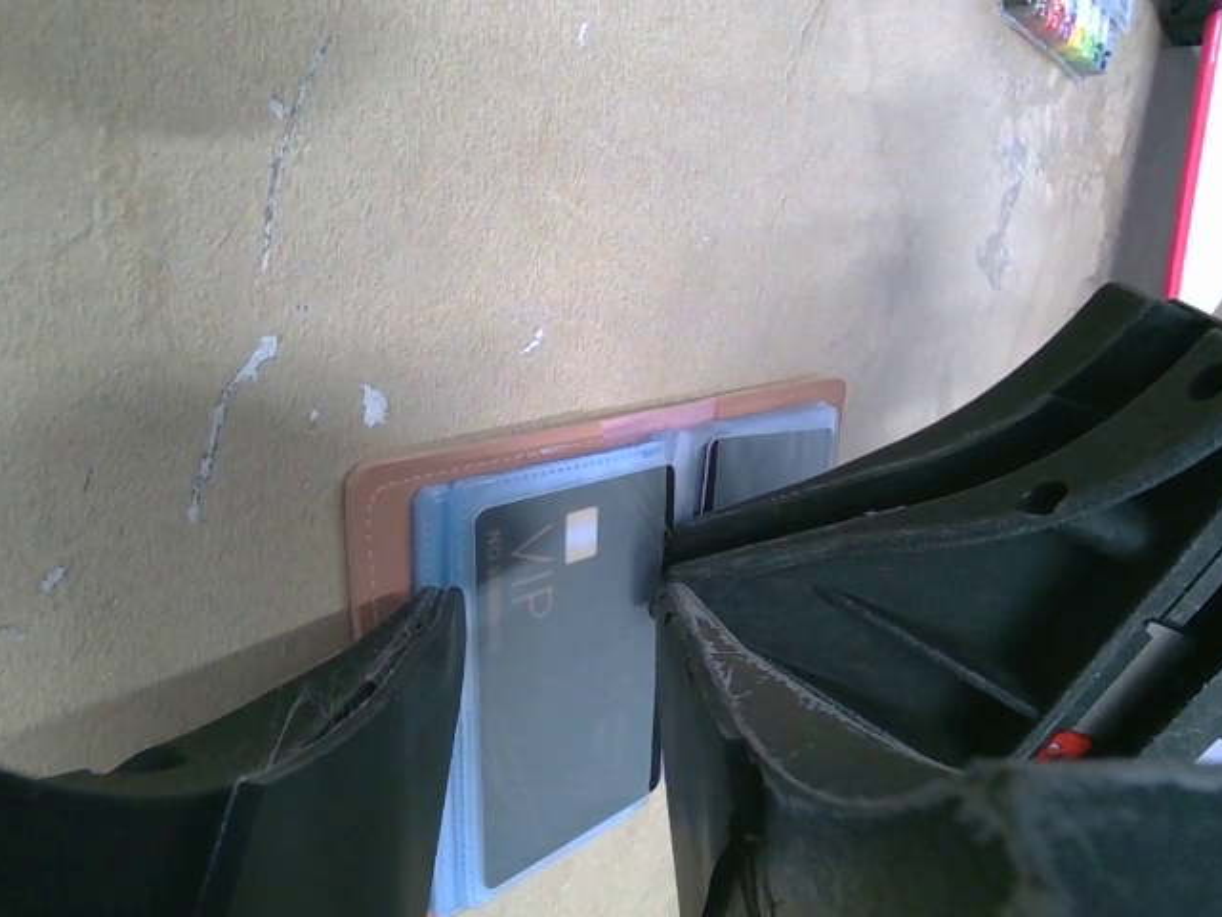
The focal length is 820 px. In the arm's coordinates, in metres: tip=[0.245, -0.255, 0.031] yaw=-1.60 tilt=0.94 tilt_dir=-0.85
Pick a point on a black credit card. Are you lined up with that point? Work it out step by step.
Black credit card: at (568, 545)
Where the gripper would land if lowered straight down: (501, 580)
Offset right in the image ≈ 0.017 m
Offset up in the image ≈ 0.003 m
Image right, in the arm's axes = (cos(yaw), sin(yaw)) = (cos(-1.60), sin(-1.60)) = (-0.029, -1.000)
Image up, in the arm's axes = (-sin(yaw), cos(yaw)) = (1.000, -0.029)
Move = offset right * image right + offset up * image up = 0.017 * (-0.029, -1.000) + 0.003 * (1.000, -0.029) = (0.003, -0.017) m
Target = tip + move = (0.245, -0.255) + (0.003, -0.017) = (0.248, -0.272) m
Distance to move = sqrt(0.003^2 + (-0.017)^2) = 0.017 m
Lined up (within 0.02 m)? 0.017 < 0.02, so yes
